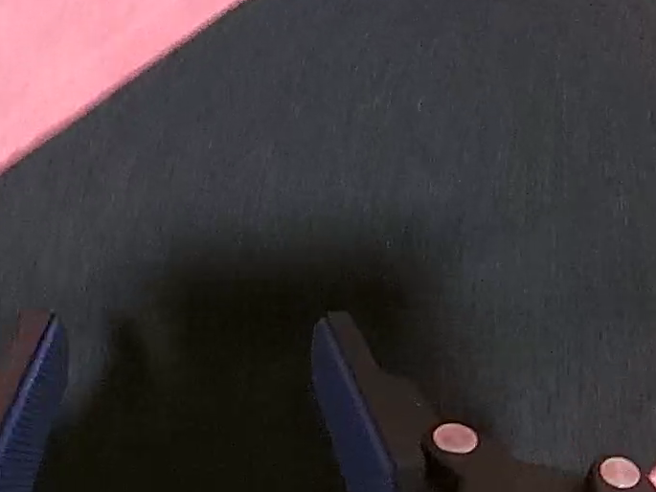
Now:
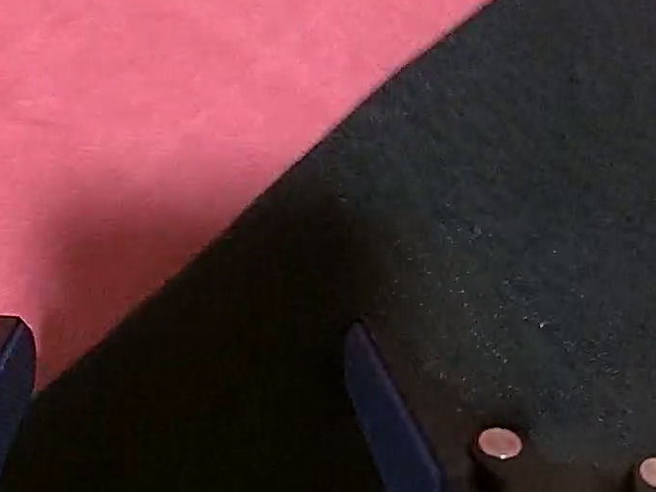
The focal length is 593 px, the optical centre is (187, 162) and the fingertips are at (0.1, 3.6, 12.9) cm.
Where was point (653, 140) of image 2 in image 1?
[562, 14]
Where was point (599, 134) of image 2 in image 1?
[508, 3]
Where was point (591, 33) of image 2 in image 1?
out of view
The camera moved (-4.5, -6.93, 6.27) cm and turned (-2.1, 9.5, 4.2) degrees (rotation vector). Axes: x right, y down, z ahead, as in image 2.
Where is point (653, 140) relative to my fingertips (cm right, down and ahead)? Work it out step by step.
Same point in image 1: (562, 14)
Lens distortion: too large to triangulate
Depth by eye ~ 14.5 cm
Right of the camera ~ 14.8 cm
Down from the camera ~ -0.7 cm
Offset = (right, down, depth) - fingertips = (14.8, -0.7, 14.5) - (0.1, 3.6, 12.9) = (14.7, -4.3, 1.6) cm
Would the fingertips close on that exact spot? no
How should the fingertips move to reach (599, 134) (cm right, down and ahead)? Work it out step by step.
Same point in image 1: (508, 3)
Lens distortion: too large to triangulate
Depth by eye ~ 14.7 cm
Right of the camera ~ 12.4 cm
Down from the camera ~ -0.8 cm
Offset = (right, down, depth) - fingertips = (12.4, -0.8, 14.7) - (0.1, 3.6, 12.9) = (12.3, -4.4, 1.8) cm
Would the fingertips close on that exact spot? no
